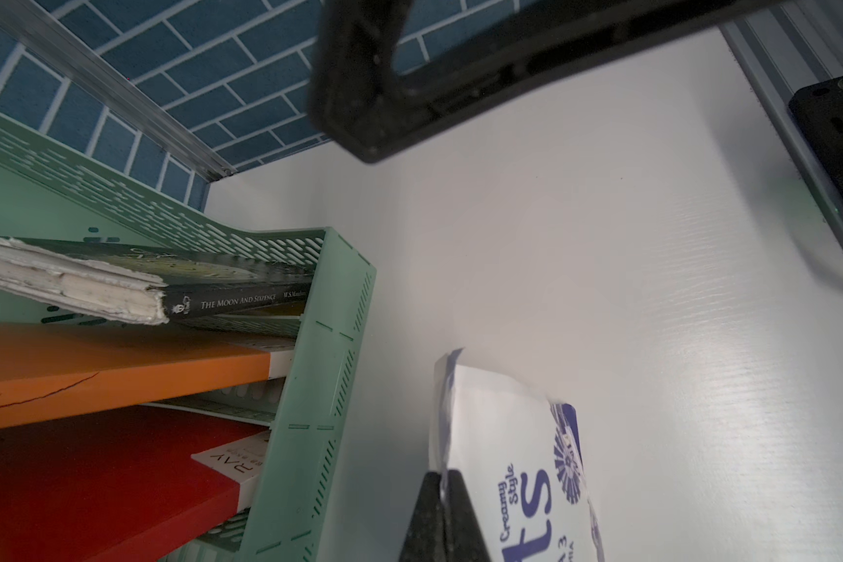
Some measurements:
Operator: To get the tool pointing straight at the green picture-covered book, which way do I go and by how much in inches?
Robot: 6 inches left, 1 inch up.
Operator: Distance the end effector must still advance to draw level with the green picture-covered book in inches?
Robot: About 4 inches.
